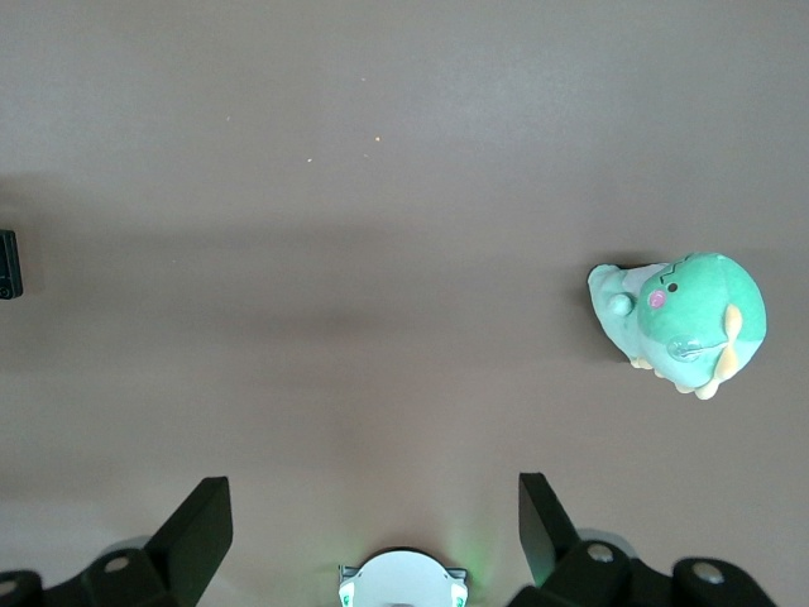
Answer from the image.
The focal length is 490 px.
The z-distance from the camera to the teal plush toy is 42.2cm.
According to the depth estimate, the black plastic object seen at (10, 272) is 57.8cm from the camera.
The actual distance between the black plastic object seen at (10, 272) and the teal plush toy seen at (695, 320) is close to 74.3cm.
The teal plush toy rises 18.1cm from the work surface.
